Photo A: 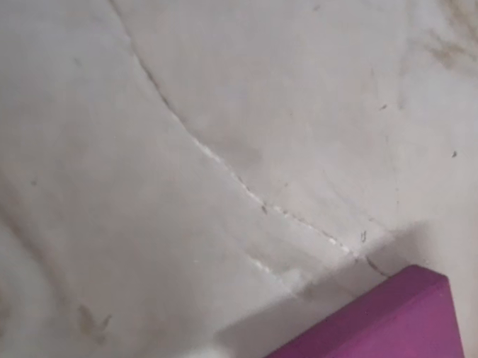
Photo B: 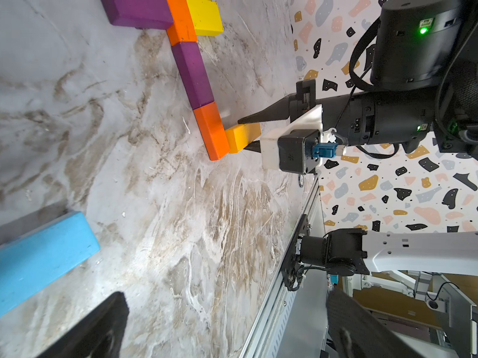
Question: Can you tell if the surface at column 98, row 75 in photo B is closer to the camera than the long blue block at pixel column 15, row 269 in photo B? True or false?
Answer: False

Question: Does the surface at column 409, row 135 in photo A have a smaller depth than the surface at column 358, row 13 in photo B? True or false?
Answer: True

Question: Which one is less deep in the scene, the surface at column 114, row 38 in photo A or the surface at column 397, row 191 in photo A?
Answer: surface at column 114, row 38 in photo A

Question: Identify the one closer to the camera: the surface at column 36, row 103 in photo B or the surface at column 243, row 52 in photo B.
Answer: surface at column 36, row 103 in photo B

